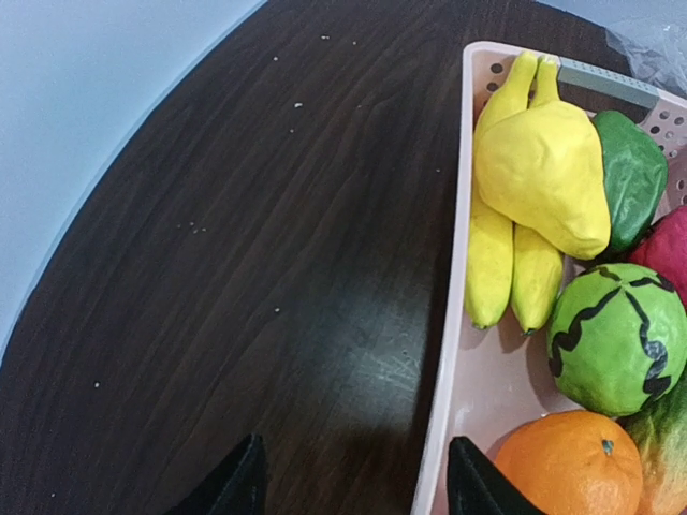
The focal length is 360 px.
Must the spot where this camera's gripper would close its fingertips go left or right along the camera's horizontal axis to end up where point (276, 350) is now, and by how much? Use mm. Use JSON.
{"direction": "left", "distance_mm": 47}

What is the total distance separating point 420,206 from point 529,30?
0.292 meters

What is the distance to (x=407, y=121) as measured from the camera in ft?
0.892

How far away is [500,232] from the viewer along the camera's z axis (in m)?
0.181

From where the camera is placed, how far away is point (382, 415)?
7.58 inches

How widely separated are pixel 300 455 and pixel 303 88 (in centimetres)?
29.4

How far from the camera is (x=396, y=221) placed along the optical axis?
0.780ft

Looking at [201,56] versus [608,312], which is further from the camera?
[201,56]

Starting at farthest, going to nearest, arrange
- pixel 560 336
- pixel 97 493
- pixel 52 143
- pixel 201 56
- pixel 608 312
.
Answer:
pixel 201 56, pixel 52 143, pixel 97 493, pixel 560 336, pixel 608 312

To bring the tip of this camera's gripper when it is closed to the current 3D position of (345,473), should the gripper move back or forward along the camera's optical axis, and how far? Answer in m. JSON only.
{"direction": "forward", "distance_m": 0.088}

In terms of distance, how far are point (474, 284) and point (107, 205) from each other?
30.7cm

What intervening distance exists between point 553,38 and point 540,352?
0.358 meters

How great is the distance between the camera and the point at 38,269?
25.7 centimetres

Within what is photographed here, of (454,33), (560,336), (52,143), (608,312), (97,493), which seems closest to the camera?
(608,312)

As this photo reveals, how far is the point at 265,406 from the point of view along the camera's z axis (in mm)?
200

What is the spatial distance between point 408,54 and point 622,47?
236 mm

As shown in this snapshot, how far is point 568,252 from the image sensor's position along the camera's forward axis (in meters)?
0.171

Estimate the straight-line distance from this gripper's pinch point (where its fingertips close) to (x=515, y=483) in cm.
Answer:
8.4

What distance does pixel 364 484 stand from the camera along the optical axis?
0.178m

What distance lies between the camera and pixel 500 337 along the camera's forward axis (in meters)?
0.201

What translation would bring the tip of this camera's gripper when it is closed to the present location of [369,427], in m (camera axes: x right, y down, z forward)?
(0.009, 0.037, 0.097)

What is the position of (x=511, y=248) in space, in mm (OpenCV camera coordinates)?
(85, -11, 181)

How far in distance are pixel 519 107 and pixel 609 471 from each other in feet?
0.611

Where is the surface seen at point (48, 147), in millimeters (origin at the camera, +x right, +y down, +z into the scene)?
(-287, -114, 244)

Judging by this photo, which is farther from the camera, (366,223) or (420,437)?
(366,223)

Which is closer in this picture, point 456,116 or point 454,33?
point 456,116

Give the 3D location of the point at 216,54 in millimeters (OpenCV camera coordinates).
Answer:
(-155, -244, 343)
